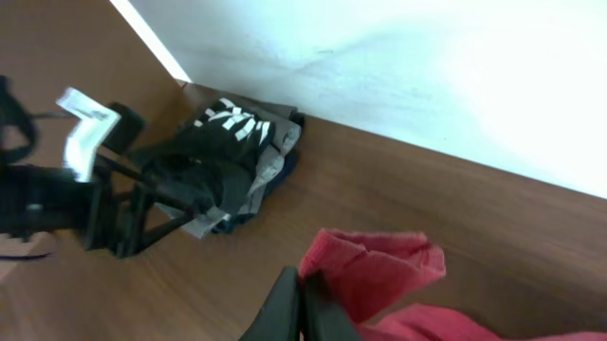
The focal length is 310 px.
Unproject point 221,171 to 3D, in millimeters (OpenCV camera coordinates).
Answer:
(-126, 4, 489)

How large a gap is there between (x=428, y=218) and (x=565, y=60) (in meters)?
0.24

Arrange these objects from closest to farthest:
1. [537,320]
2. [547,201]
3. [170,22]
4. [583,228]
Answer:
[537,320] → [583,228] → [547,201] → [170,22]

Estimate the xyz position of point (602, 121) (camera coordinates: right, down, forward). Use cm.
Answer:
(31.2, -4.9, 31.5)

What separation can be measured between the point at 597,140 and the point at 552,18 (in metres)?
0.16

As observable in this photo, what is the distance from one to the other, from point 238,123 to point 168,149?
0.13m

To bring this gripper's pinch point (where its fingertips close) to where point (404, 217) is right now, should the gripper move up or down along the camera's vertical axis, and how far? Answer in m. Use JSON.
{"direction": "down", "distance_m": 0.037}

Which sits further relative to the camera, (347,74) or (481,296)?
(347,74)

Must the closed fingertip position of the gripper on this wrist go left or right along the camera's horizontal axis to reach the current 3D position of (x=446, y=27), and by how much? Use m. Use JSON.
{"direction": "right", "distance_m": 0.157}

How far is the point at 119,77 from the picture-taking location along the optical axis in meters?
0.72

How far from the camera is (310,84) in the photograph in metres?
0.55

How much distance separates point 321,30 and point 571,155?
354 millimetres

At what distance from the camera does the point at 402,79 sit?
0.42 meters

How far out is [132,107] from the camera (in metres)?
0.77

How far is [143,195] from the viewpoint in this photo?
0.872ft

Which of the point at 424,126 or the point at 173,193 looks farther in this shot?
the point at 173,193

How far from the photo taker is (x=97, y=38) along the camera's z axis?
2.185 feet

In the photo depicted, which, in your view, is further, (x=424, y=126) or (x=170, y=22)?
(x=170, y=22)

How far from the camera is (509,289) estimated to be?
1.210 ft

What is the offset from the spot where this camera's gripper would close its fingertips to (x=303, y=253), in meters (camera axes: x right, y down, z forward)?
(0.004, 0.096, 0.385)

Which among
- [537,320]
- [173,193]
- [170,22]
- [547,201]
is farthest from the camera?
[170,22]

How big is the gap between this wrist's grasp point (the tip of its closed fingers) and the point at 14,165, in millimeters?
282

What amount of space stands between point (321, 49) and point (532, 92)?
275 mm

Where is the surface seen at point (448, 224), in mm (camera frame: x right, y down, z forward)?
(208, 79, 433)

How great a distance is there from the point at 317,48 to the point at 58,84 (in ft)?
1.83

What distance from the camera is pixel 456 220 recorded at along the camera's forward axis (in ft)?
1.42

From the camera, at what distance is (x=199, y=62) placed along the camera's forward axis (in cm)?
73.6
